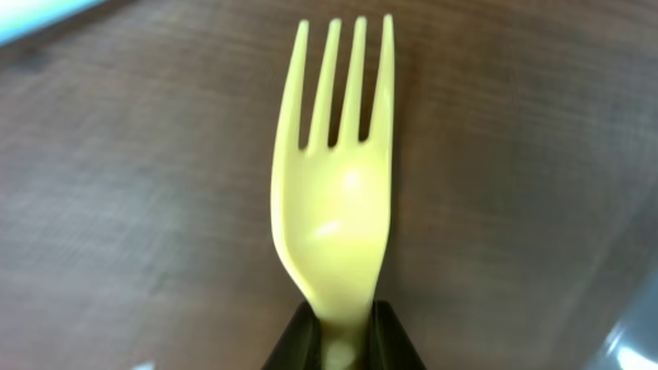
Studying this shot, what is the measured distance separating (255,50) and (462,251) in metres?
0.07

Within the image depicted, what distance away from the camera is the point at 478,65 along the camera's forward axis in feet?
0.28

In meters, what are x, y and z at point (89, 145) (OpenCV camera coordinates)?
(-0.052, -0.009, 0.091)

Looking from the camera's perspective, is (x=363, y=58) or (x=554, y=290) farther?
(x=554, y=290)

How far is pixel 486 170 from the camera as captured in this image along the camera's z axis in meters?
0.09

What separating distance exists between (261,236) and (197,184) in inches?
0.75

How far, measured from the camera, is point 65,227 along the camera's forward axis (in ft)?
0.32

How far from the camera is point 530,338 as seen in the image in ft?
0.36

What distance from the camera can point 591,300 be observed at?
0.11 meters

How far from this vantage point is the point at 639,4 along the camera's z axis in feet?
0.26

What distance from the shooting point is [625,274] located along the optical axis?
10.3 cm

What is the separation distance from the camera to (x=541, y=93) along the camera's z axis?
87mm

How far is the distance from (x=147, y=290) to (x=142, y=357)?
0.85 inches

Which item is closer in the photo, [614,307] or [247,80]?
[247,80]

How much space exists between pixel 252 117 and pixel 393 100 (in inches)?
1.19

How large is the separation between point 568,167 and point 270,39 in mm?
73

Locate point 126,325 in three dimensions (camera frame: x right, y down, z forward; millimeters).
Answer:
(-52, 36, 108)

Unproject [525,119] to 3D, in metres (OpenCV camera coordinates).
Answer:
(0.044, -0.014, 0.089)

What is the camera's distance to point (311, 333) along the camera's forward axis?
0.252 ft

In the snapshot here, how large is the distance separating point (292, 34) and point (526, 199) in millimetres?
65
